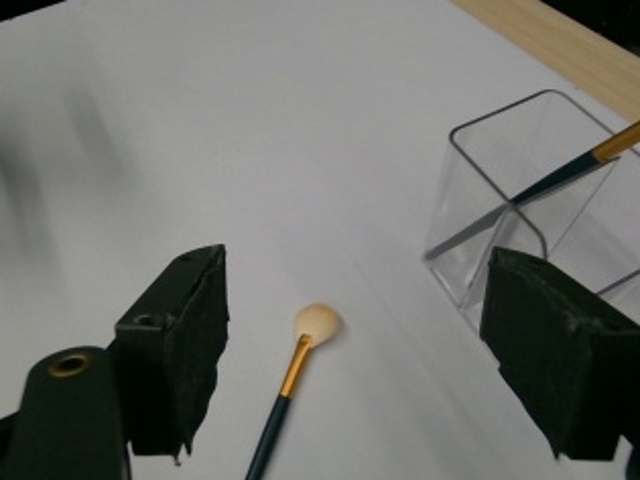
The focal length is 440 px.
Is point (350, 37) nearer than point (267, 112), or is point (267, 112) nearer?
point (267, 112)

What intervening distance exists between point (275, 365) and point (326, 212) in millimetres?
107

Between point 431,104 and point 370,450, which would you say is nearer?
point 370,450

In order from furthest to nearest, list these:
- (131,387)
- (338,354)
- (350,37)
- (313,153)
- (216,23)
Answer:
(216,23), (350,37), (313,153), (338,354), (131,387)

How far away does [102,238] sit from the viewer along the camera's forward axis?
30.1 cm

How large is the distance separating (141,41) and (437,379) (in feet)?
1.330

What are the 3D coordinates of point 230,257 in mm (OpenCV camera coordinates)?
(-58, 11, 285)

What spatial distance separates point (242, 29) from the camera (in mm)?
424

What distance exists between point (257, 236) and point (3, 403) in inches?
6.83

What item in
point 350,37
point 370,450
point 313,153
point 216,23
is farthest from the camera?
point 216,23

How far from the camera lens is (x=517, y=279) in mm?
86

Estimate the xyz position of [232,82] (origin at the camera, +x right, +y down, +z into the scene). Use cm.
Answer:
(-7.6, -13.7, 38.3)

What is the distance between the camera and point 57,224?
31.1 centimetres

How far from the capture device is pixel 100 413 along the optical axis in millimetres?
55

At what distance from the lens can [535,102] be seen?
0.666 feet

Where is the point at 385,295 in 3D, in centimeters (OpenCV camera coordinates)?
(3.8, 3.3, 26.3)

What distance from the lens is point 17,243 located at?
1.002 feet

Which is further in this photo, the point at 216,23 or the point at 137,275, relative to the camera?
the point at 216,23

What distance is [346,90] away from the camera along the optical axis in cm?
36.5

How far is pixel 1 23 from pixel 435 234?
516mm

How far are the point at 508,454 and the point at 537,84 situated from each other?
0.281 meters

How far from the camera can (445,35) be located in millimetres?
395

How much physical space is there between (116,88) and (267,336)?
0.914 ft
